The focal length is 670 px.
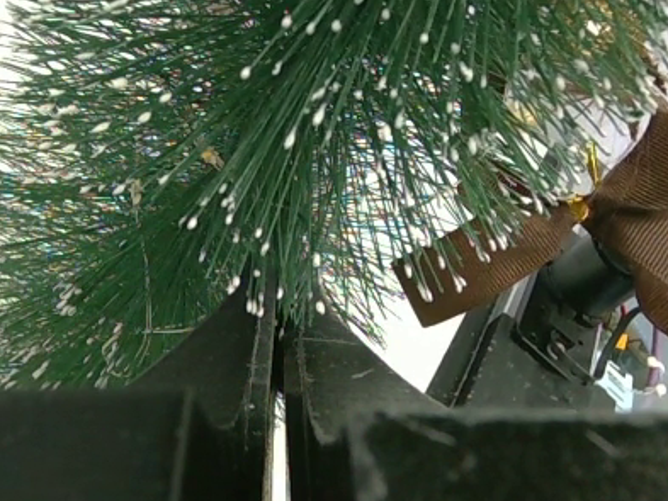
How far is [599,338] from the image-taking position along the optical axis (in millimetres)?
598

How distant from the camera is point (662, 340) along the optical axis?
2.203 ft

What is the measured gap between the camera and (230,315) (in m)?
0.107

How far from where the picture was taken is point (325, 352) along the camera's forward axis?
3.65 inches

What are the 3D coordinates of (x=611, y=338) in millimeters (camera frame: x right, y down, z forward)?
(242, 76, 614)

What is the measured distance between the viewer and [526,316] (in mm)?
557

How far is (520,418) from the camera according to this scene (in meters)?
0.035

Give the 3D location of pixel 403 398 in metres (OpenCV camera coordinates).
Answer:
(0.008, 0.018, 0.083)

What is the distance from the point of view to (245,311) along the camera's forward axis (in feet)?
0.354

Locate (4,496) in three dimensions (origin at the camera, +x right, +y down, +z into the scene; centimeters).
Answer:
(-1.5, 1.2, 3.1)

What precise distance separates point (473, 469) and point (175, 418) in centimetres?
1.5

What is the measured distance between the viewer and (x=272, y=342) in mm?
99

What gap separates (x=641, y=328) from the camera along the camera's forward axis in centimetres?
65.9
